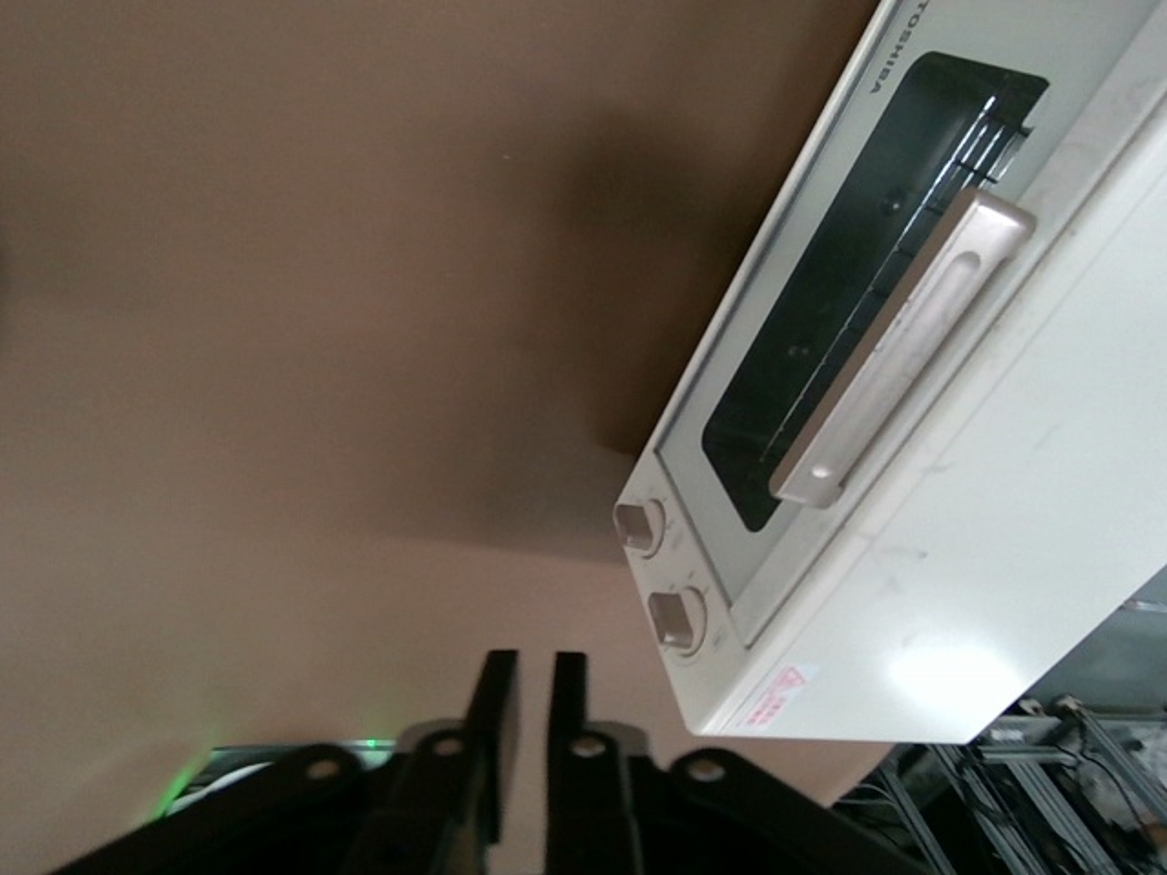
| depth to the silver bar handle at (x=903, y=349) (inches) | 10 |
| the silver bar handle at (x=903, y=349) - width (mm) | 25 |
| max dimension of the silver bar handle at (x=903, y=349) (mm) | 133 |
